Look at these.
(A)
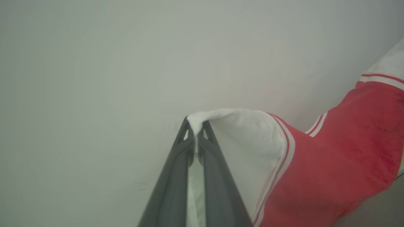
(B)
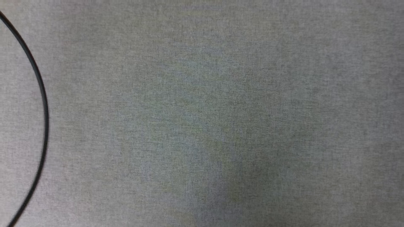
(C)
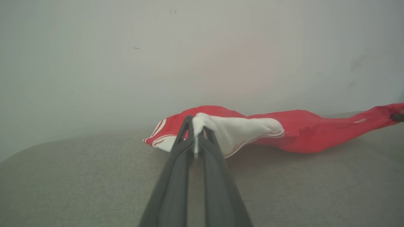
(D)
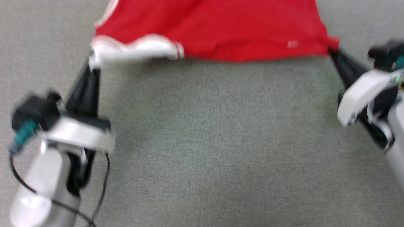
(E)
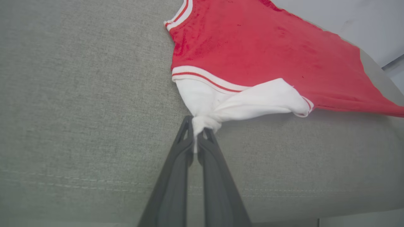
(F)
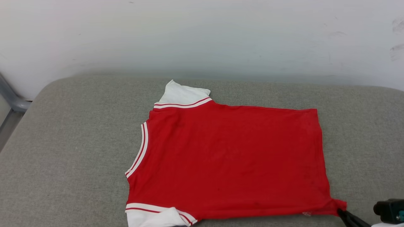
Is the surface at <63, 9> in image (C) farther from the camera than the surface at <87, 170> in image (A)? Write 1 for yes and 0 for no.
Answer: 1
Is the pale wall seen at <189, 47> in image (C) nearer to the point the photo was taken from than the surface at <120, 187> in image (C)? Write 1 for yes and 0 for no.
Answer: 0
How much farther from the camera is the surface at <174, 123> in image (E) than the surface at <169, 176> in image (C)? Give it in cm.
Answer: 9.4 cm.
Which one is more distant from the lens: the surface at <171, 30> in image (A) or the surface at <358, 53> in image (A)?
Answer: The surface at <358, 53> in image (A).
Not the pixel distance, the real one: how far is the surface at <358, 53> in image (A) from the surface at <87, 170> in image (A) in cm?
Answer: Approximately 63.1 cm.
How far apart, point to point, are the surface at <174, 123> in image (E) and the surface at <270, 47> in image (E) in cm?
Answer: Approximately 21.1 cm.
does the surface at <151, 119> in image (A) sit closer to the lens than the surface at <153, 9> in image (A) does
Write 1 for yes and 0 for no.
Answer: 0
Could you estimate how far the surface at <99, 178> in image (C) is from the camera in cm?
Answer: Approximately 23.9 cm.
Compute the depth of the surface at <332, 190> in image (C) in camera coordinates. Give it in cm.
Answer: Approximately 21.9 cm.
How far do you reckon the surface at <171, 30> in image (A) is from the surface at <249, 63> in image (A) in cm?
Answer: Approximately 15.6 cm.
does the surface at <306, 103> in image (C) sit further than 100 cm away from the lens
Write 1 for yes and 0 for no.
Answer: 0
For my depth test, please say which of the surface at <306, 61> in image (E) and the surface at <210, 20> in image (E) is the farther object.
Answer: The surface at <306, 61> in image (E).
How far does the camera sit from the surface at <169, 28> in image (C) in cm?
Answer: Approximately 41.6 cm.
